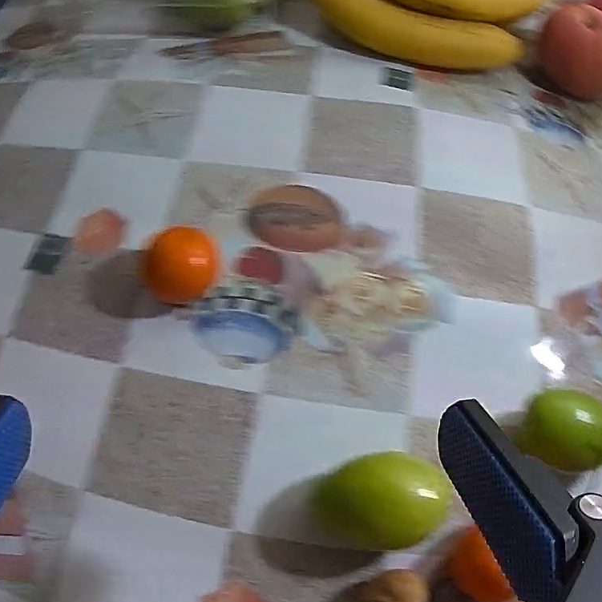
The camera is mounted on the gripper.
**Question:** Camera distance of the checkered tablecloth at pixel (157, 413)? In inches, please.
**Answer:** 8 in

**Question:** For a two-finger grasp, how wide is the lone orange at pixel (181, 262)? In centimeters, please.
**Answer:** 3 cm

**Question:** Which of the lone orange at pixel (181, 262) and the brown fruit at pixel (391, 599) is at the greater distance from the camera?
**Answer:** The lone orange

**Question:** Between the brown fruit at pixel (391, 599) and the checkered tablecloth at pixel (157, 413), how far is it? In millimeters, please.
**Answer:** 125 mm

